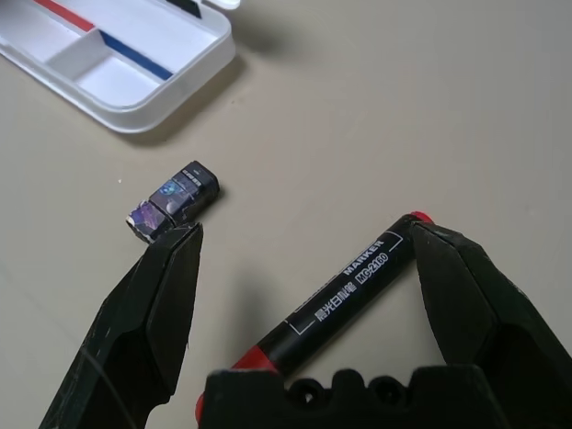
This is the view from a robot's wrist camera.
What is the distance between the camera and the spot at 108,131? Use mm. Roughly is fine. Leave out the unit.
192
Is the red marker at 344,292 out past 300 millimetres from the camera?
no
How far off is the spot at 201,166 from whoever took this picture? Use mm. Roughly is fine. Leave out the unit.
170
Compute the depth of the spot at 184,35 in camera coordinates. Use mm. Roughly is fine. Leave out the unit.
224
